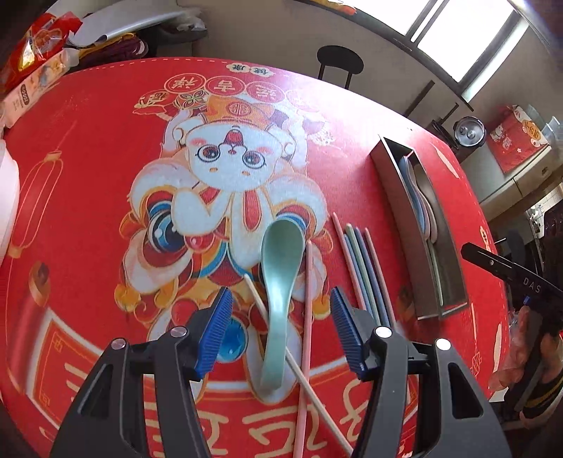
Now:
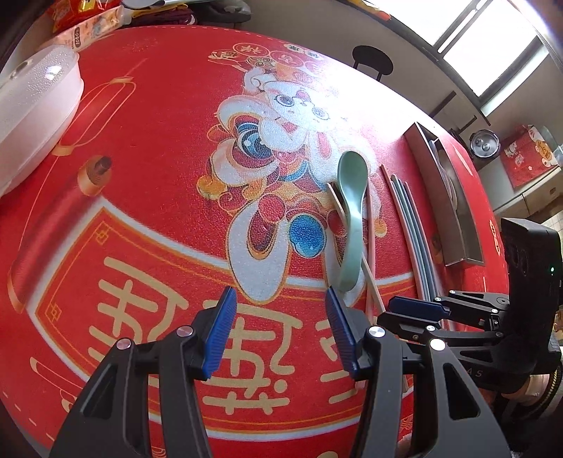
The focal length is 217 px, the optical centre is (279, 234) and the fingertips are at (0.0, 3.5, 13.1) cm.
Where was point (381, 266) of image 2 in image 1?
[320, 352]
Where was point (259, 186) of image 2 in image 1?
[171, 290]
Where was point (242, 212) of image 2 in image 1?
[156, 323]
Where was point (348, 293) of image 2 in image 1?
[276, 391]
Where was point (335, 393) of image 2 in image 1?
out of view
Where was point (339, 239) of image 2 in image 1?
[263, 335]
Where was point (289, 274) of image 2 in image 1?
[209, 380]
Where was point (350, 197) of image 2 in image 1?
[274, 287]
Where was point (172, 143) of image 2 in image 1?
[90, 245]
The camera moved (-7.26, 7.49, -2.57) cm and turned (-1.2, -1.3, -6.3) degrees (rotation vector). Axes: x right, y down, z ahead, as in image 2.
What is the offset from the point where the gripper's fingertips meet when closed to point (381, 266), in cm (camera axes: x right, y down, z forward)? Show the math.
In image 1: (320, 352)
Lens distortion: too large to triangulate
Depth by eye ≈ 20.0 cm
Right of the camera ≈ 10.2 cm
Down from the camera ≈ 3.3 cm
Offset = (right, down, depth) - fingertips = (10.2, 3.3, 20.0) - (0.0, 3.5, 13.1) = (10.2, -0.2, 6.9) cm
Between the fingers? no
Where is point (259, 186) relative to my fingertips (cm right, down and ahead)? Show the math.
In image 1: (171, 290)
Lens distortion: too large to triangulate
Depth by eye ≈ 18.8 cm
Right of the camera = (x - centre x) × depth / focal length = (259 - 279) × 18.8 / 217 = -1.7 cm
Down from the camera = (y - centre y) × depth / focal length = (186 - 234) × 18.8 / 217 = -4.2 cm
Offset = (right, down, depth) - fingertips = (-1.7, -4.2, 18.8) - (0.0, 3.5, 13.1) = (-1.7, -7.7, 5.7) cm
Between the fingers? no
